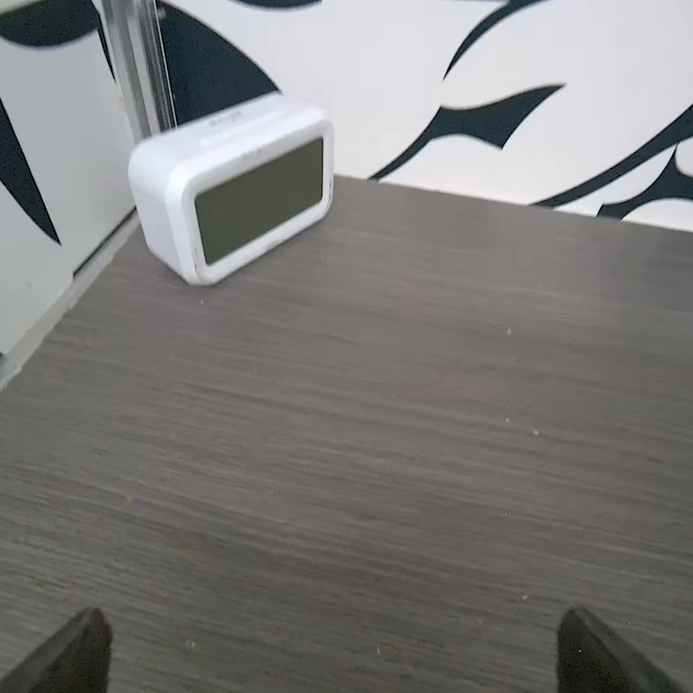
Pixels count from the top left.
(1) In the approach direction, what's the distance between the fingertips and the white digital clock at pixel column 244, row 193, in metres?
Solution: 0.244
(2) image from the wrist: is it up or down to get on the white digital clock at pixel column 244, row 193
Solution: up
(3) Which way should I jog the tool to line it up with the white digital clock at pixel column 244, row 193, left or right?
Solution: left
